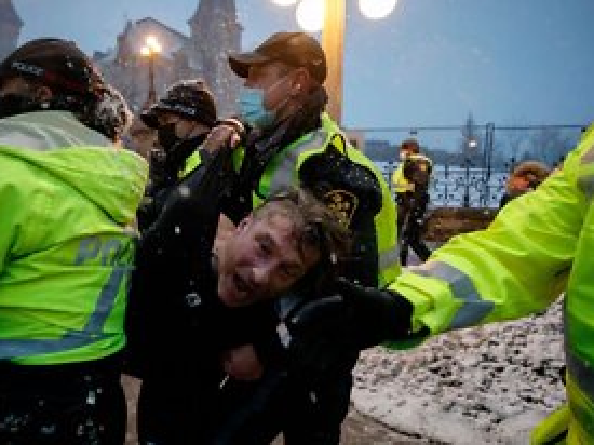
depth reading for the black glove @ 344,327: 112.1 centimeters
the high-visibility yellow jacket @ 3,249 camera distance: 108.2 centimeters
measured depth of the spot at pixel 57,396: 114.3 centimeters
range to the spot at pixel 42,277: 112.9 centimeters
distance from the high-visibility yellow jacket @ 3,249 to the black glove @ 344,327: 68.5 centimeters
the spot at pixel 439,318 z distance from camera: 113.2 centimeters
